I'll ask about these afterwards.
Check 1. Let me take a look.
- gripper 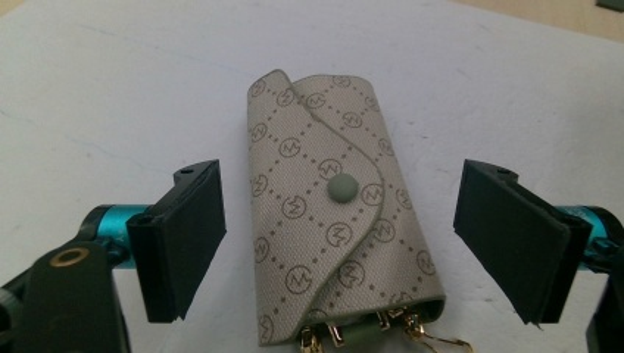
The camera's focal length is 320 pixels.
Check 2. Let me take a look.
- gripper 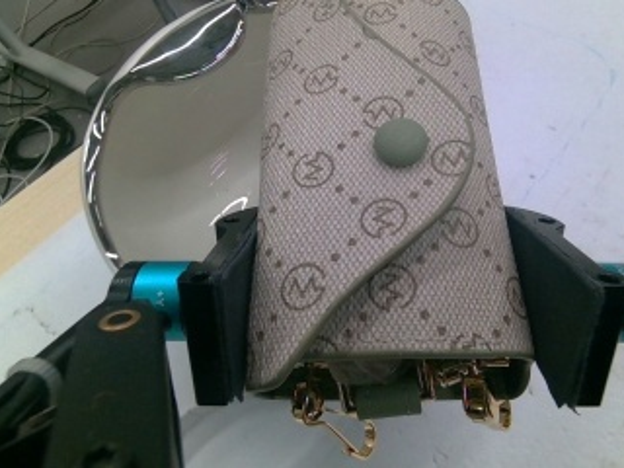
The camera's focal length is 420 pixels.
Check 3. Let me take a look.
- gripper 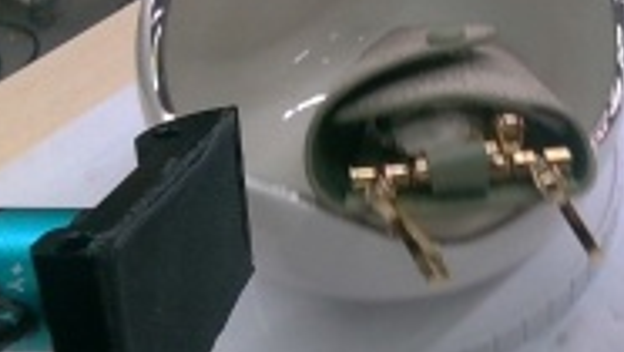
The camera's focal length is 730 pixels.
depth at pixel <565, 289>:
22 centimetres
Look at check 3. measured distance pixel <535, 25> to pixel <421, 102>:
9 centimetres
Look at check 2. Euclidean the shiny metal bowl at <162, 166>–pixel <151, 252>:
4 centimetres
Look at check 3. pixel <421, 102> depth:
16 centimetres
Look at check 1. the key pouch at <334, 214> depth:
11 centimetres
